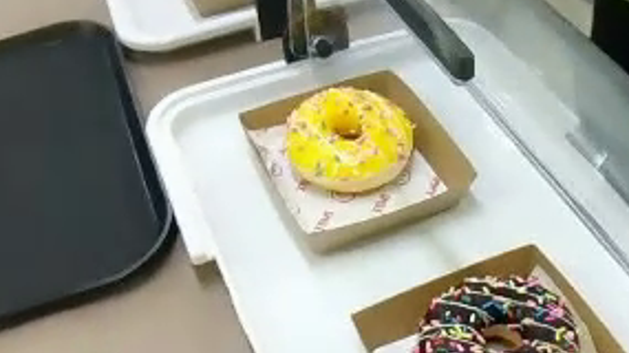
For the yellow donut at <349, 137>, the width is 3.5 inches.
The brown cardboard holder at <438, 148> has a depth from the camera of 23.1 inches.
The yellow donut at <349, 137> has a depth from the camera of 23.4 inches.
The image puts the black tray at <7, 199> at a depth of 22.6 inches.
